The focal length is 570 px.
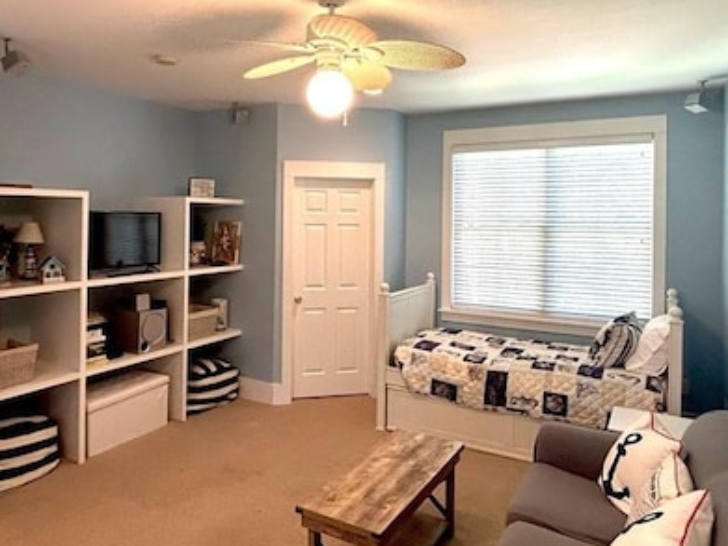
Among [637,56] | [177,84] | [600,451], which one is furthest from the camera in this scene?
[177,84]

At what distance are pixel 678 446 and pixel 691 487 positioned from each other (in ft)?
0.95

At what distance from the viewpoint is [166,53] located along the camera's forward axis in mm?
3156

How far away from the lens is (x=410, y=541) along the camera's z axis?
9.34 ft

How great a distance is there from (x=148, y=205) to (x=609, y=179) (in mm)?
3640

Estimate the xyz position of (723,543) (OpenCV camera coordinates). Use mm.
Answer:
(948, 706, 1658)

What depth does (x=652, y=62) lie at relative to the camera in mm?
3369

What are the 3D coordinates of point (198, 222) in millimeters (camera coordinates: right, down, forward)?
(-1494, -462, 4961)

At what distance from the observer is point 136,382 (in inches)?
161

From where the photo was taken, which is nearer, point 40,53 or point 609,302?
point 40,53

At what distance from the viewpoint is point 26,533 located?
2.80 m

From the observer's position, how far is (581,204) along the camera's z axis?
15.3ft

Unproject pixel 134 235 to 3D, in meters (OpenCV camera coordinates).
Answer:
(-1.66, -0.28, 3.98)

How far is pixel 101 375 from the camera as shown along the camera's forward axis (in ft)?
13.7

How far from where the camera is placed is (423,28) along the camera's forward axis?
2722 millimetres

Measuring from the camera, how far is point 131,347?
4070 mm

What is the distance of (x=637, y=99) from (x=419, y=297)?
2.29m

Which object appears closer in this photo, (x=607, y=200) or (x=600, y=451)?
(x=600, y=451)

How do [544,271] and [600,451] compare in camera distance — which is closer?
[600,451]

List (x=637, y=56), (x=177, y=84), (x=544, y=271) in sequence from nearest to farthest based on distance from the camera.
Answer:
(x=637, y=56)
(x=177, y=84)
(x=544, y=271)

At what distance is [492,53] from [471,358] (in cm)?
204

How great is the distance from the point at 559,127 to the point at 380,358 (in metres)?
2.33

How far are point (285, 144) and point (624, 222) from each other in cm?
276
